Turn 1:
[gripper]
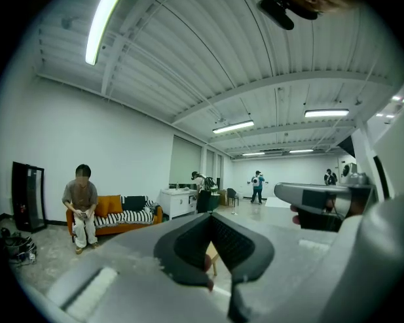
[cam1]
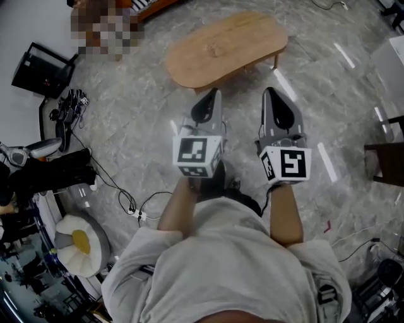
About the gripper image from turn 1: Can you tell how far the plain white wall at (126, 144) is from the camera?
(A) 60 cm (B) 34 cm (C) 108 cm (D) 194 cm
(D) 194 cm
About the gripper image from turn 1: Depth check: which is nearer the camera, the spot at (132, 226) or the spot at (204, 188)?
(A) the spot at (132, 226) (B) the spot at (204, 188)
(A) the spot at (132, 226)
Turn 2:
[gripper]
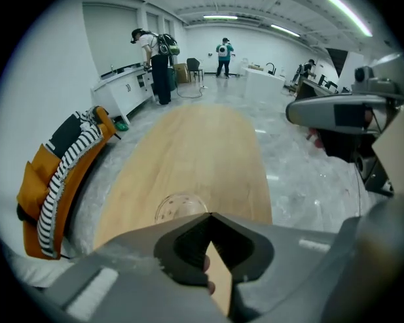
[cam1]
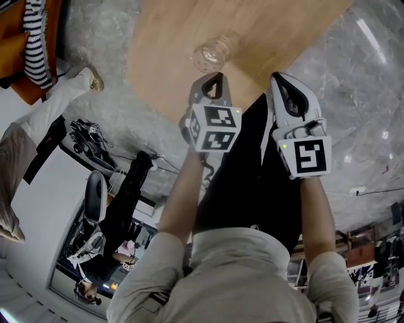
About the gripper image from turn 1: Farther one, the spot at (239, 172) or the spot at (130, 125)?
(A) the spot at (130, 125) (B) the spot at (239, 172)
(B) the spot at (239, 172)
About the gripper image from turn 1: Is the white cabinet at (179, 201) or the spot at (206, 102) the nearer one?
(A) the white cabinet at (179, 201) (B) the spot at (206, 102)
(B) the spot at (206, 102)
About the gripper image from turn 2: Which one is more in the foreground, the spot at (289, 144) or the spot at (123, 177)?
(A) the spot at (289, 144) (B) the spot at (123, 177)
(B) the spot at (123, 177)
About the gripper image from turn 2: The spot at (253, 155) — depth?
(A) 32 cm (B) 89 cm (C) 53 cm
(A) 32 cm
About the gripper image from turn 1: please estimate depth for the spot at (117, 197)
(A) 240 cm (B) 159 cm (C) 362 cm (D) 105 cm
(B) 159 cm
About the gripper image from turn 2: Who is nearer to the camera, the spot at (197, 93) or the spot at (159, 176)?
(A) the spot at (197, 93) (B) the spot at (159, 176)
(B) the spot at (159, 176)
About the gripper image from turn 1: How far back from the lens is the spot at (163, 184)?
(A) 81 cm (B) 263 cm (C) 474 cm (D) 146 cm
(B) 263 cm
